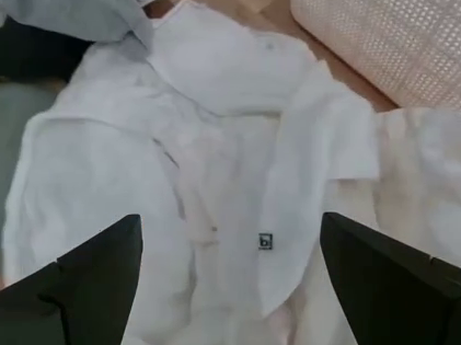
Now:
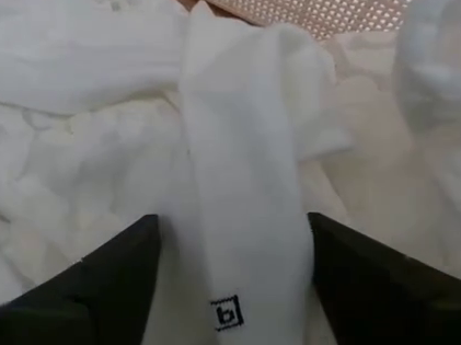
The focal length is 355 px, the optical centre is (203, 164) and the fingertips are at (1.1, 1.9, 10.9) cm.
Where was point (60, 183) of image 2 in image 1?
[205, 157]
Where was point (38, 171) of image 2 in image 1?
[196, 146]
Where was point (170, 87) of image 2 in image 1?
[281, 113]
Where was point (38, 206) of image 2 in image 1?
[191, 166]
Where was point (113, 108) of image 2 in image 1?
[247, 118]
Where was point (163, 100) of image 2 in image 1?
[277, 121]
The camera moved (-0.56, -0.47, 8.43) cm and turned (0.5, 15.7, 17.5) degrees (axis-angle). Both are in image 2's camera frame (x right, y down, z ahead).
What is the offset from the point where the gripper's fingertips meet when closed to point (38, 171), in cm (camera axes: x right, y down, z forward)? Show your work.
Same point in image 1: (196, 146)
Lens distortion: small
Without the rotation = (196, 146) rotated by (-0.5, -15.7, -17.5) degrees = (92, 167)
Parallax in x = 92 - 38 = 54 px
Pixels from centre = 92 - 203 = -111 px
Depth = (focal length * move right - pixels from centre * move ahead) / parallax = (355 * (-0.56) - (-111) * 8.43) / 54 = (-198.8 - (-935.73)) / 54 = 736.93 / 54 = 13.6 cm
Right of the camera = (x - centre x) * depth / focal length = (38 - 203) * 13.6 / 355 = -6.3 cm
Down from the camera = (y - centre y) * depth / focal length = (171 - 164) * 13.6 / 355 = 0.3 cm
From the fingertips = (right, down, depth) - fingertips = (-6.3, 0.3, 13.6) - (1.1, 1.9, 10.9) = (-7.4, -1.6, 2.7) cm
Between the fingers? no
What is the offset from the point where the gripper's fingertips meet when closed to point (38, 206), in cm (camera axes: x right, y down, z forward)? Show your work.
Same point in image 1: (191, 166)
Lens distortion: small
Without the rotation = (191, 166) rotated by (-0.5, -15.7, -17.5) degrees = (93, 188)
Parallax in x = 93 - 38 = 55 px
Pixels from centre = 93 - 203 = -110 px
Depth = (focal length * move right - pixels from centre * move ahead) / parallax = (355 * (-0.56) - (-110) * 8.43) / 55 = (-198.8 - (-927.3)) / 55 = 728.5 / 55 = 13.2 cm
Right of the camera = (x - centre x) * depth / focal length = (38 - 203) * 13.2 / 355 = -6.1 cm
Down from the camera = (y - centre y) * depth / focal length = (206 - 164) * 13.2 / 355 = 1.6 cm
From the fingertips = (right, down, depth) - fingertips = (-6.1, 1.6, 13.2) - (1.1, 1.9, 10.9) = (-7.2, -0.3, 2.3) cm
Between the fingers? no
